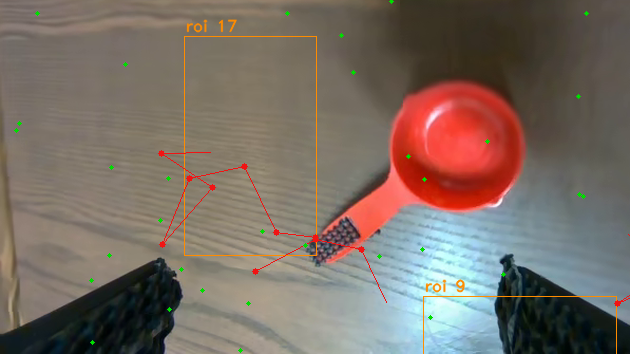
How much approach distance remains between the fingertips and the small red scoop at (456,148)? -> roughly 10.2 cm
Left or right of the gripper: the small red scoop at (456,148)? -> right
